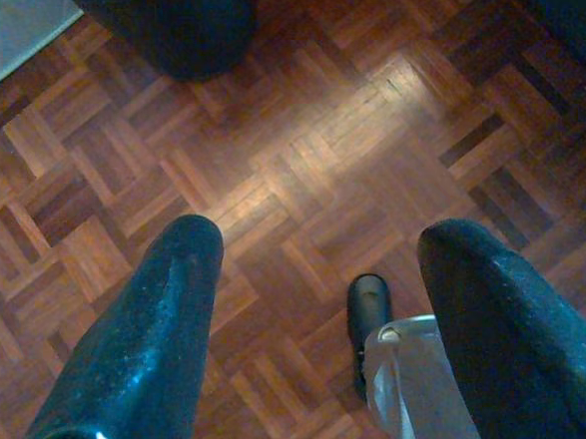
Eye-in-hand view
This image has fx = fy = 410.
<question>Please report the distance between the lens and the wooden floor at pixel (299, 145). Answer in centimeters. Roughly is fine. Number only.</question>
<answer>67</answer>
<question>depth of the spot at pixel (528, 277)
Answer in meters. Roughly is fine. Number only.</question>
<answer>0.07</answer>
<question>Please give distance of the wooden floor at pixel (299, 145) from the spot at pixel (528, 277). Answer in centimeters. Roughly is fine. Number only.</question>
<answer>62</answer>
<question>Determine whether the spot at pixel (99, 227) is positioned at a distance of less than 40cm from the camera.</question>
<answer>nope</answer>
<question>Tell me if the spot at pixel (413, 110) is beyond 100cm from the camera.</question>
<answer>nope</answer>
